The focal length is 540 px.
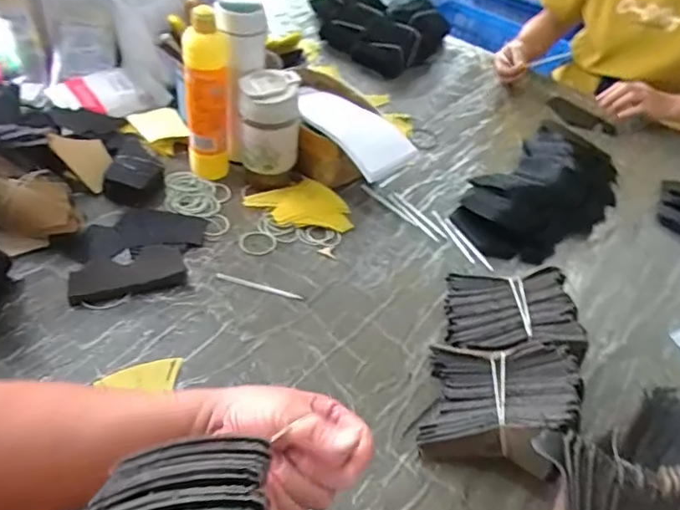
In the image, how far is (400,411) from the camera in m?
0.562

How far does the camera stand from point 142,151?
0.767m

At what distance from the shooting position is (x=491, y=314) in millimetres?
617

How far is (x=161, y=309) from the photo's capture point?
0.610 m

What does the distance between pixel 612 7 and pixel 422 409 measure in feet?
3.077

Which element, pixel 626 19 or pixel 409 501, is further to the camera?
pixel 626 19

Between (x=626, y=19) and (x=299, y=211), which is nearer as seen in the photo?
(x=299, y=211)

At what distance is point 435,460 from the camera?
52.6 cm

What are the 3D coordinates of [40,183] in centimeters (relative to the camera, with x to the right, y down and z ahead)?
(-33.3, -7.9, 59.9)

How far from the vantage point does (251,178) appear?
0.804 meters

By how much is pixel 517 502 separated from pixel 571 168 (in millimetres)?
527

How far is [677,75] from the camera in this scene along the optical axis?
1079 mm

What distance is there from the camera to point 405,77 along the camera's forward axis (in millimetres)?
1086

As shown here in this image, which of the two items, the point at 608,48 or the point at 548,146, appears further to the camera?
the point at 608,48

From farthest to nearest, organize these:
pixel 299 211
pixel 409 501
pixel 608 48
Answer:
pixel 608 48 > pixel 299 211 > pixel 409 501

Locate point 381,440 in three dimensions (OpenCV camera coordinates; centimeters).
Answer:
(4.2, 18.5, 53.3)

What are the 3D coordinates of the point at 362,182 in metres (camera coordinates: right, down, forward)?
(0.035, -0.110, 0.822)

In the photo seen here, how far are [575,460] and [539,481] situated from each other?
0.411 feet

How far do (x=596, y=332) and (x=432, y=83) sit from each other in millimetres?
625

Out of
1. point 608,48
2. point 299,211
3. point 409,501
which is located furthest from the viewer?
point 608,48

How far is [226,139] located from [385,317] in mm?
324

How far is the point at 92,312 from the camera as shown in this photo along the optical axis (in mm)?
592

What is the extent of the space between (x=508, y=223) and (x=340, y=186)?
25.6 centimetres
